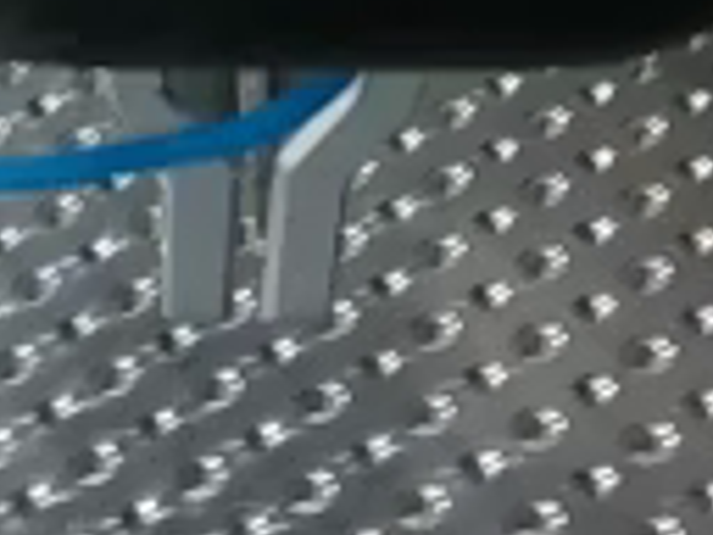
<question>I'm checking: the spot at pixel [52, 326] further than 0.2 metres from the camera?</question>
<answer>yes</answer>
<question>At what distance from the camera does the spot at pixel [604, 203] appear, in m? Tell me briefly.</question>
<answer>The depth is 0.361 metres.</answer>
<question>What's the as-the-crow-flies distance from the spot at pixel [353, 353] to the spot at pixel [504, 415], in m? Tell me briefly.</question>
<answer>The distance is about 0.030 metres.</answer>
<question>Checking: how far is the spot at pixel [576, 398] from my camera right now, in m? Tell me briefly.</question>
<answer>Roughly 0.329 metres from the viewpoint.</answer>
